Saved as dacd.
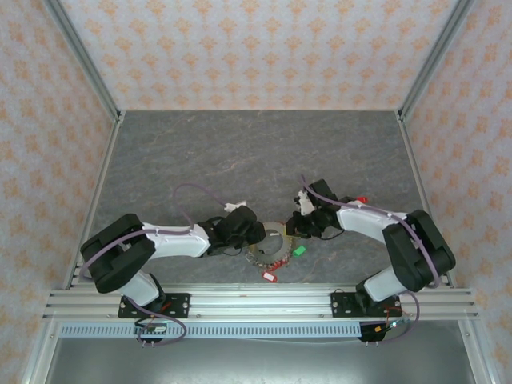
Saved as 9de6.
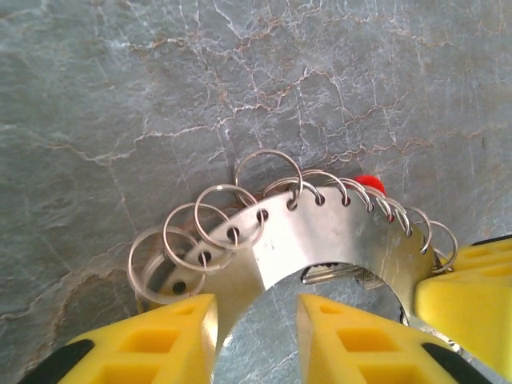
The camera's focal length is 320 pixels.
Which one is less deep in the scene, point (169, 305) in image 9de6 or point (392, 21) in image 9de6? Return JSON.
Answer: {"result": "point (169, 305) in image 9de6"}
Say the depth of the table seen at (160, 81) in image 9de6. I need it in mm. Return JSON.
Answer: {"result_mm": 93}
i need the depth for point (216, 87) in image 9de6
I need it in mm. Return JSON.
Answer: {"result_mm": 103}
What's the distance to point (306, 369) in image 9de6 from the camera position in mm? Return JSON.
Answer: {"result_mm": 84}
